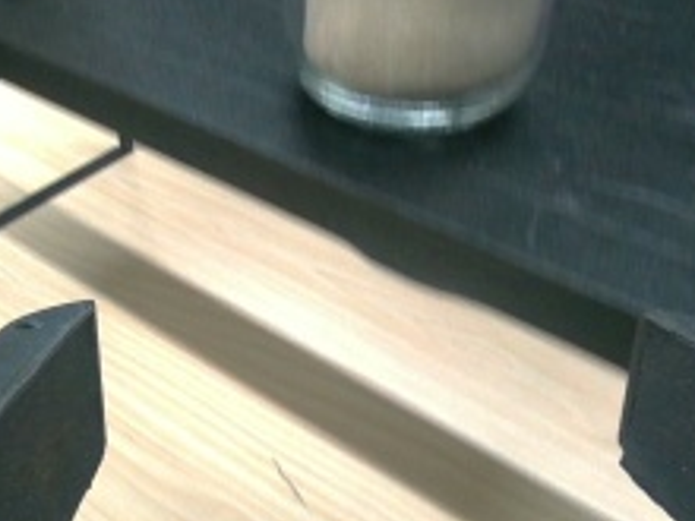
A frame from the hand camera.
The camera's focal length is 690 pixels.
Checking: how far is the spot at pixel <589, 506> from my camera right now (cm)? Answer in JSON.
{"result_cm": 31.9}
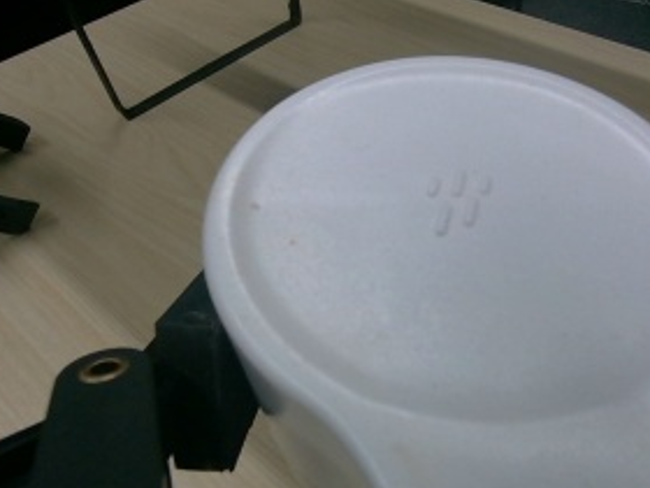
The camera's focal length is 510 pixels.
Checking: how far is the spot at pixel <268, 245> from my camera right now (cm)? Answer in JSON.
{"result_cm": 7.6}
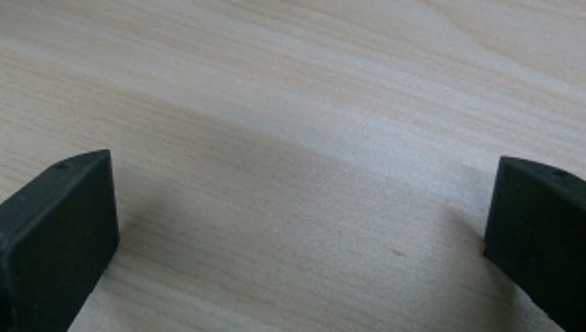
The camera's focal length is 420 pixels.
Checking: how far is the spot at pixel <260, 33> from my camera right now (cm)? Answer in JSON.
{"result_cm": 16.1}
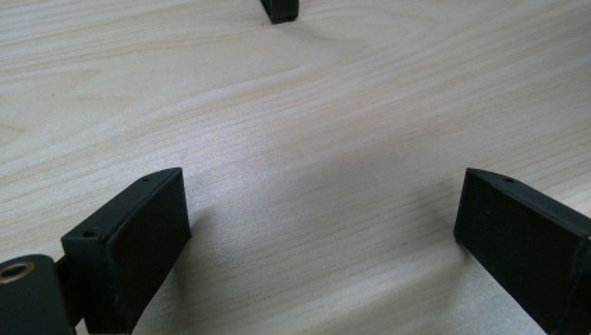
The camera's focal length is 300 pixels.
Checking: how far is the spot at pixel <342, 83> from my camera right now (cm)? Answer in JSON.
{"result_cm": 13.2}
